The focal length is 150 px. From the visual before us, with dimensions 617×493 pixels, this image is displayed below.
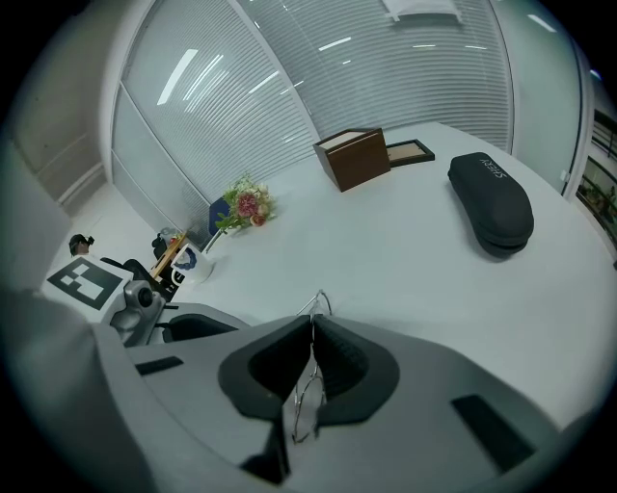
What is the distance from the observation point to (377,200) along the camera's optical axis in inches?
9.30

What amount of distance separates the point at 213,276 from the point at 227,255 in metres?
0.068

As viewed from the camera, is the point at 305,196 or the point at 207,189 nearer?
the point at 305,196

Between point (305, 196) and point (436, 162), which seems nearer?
point (436, 162)

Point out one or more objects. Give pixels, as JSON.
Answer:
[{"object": "glasses", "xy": [309, 385]}]

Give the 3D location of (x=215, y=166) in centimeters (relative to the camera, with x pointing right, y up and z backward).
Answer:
(-68.3, 55.5, -84.6)

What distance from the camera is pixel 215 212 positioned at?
105.4 centimetres

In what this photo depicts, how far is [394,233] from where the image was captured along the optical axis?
0.176 metres

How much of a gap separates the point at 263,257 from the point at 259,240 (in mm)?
73

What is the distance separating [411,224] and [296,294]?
0.584ft

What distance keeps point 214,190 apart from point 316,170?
977mm

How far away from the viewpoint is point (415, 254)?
145 mm

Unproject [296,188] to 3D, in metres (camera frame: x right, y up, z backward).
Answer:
(-0.053, 0.186, -0.460)

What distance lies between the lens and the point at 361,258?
177 mm

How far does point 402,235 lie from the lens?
0.554 feet

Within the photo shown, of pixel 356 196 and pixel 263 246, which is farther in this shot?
pixel 263 246

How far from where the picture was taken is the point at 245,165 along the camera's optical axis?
80.9cm

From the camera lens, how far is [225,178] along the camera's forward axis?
2.999 feet
